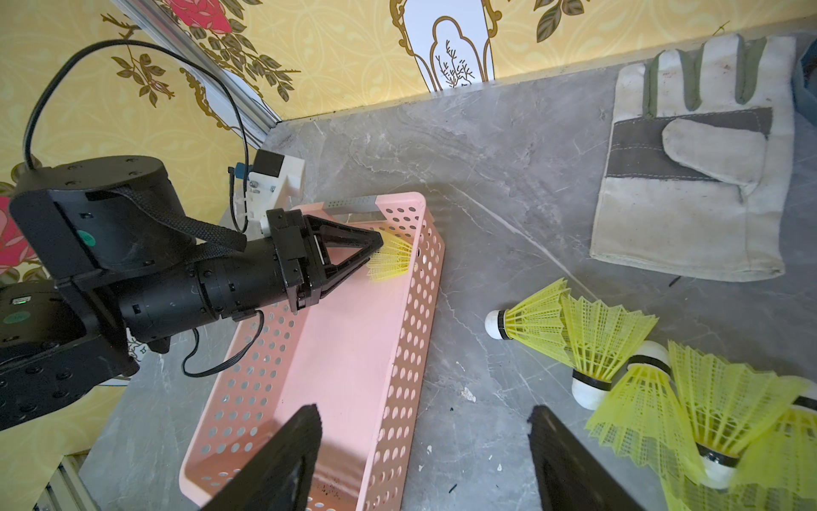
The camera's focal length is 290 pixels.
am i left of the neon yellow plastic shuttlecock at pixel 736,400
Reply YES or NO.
YES
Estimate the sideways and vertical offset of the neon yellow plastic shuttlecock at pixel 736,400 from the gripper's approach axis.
Right: 0.192 meters / down: 0.062 meters
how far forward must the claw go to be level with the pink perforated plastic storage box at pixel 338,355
0.204 meters
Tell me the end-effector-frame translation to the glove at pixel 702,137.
Right: 0.274 meters / up: 0.061 meters / forward: 0.238 meters
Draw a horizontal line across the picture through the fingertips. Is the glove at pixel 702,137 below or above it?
Above
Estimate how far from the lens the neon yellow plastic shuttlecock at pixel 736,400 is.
0.173 meters
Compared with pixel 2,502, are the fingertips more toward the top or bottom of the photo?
Top
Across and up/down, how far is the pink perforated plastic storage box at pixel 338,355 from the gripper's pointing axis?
Left: 0.099 meters / down: 0.172 meters
